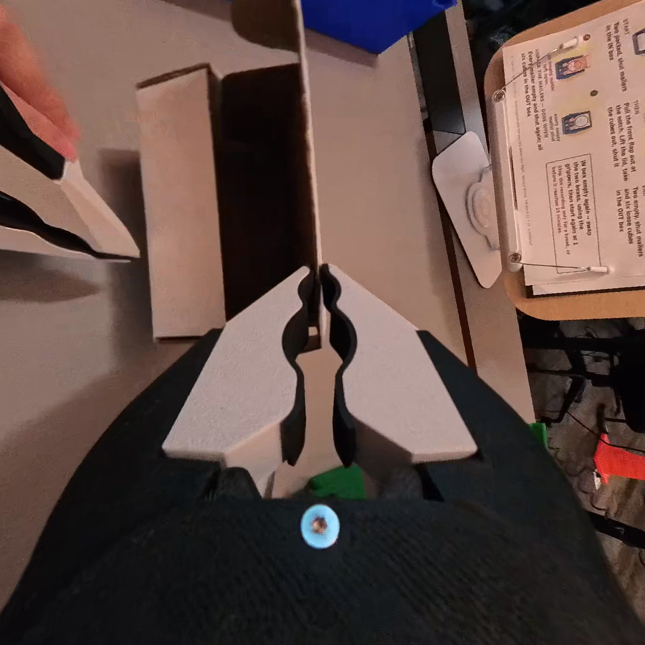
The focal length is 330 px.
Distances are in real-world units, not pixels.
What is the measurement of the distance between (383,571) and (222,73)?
365mm

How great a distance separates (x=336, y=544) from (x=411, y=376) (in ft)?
0.14

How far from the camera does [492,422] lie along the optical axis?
7.2 cm

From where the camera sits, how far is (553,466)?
0.07 metres

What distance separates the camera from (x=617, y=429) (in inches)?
125.19

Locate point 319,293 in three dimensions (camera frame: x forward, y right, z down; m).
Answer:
(0.134, -0.001, -0.013)

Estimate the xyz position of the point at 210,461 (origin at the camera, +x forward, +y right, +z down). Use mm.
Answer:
(65, -21, 26)

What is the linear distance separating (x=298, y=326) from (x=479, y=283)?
50.2 cm

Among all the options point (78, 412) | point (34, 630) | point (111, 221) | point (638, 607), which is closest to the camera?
point (34, 630)

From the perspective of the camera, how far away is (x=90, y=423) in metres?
0.23

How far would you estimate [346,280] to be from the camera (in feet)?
0.39

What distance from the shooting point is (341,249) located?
14.25 inches

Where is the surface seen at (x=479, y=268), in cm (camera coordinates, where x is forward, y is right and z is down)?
(52.0, 24.9, -8.8)

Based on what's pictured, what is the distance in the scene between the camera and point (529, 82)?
14.26 inches

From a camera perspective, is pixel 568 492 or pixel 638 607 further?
pixel 638 607

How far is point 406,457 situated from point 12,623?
6.2 centimetres

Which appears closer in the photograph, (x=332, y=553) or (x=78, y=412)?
(x=332, y=553)

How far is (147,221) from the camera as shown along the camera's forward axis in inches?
7.19

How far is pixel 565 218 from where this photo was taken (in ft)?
1.20

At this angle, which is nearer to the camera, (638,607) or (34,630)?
(34,630)

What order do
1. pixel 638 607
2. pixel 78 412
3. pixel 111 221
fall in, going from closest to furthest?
pixel 111 221 < pixel 78 412 < pixel 638 607

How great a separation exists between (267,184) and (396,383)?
177mm

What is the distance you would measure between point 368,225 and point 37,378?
33.1cm
